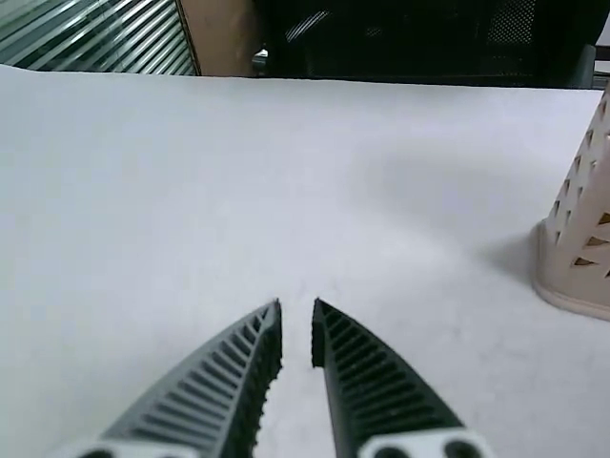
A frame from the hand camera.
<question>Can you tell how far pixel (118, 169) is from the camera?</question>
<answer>38.7 cm</answer>
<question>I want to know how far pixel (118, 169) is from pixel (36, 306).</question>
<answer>14.7 cm</answer>
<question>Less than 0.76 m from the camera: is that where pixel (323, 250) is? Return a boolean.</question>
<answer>True</answer>
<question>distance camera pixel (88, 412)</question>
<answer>23.2 cm</answer>
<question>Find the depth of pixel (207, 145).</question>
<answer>40.5 cm</answer>
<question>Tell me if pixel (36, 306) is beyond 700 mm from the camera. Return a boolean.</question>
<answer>False</answer>
